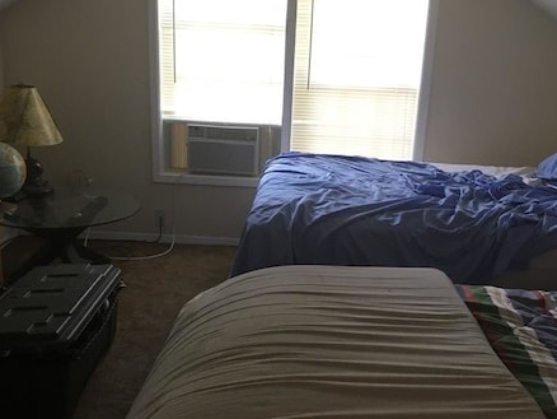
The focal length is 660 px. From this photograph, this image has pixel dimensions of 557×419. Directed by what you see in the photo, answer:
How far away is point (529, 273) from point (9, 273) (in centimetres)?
272

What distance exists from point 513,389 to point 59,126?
3.67 metres

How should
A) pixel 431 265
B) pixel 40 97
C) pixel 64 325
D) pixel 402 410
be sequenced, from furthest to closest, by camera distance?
pixel 40 97
pixel 431 265
pixel 64 325
pixel 402 410

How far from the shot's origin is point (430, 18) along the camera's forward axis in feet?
13.5

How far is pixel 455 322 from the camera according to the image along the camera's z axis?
163cm

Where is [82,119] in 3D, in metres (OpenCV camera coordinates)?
(-1.27, -0.58, 4.31)

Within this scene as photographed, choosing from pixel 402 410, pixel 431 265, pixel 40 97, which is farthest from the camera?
pixel 40 97

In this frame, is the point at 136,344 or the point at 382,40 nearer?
the point at 136,344

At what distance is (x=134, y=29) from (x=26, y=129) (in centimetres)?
97

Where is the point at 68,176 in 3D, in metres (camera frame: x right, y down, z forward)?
(-1.39, -0.22, 4.39)

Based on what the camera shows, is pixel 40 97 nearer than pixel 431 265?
No

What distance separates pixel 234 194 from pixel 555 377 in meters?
3.13

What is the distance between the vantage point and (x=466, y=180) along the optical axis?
3.52 metres

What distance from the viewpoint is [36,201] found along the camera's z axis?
3.64 metres

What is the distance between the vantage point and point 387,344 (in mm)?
1501

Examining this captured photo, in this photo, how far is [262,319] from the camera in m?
1.60

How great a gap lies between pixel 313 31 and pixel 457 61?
2.98 feet

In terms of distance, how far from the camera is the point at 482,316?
5.72 ft

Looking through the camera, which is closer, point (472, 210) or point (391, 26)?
point (472, 210)

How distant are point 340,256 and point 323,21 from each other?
6.41 feet

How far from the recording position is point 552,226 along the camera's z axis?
2.82m

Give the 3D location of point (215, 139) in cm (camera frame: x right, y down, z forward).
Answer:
(-41, -45, 431)

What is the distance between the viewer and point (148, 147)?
4350 mm
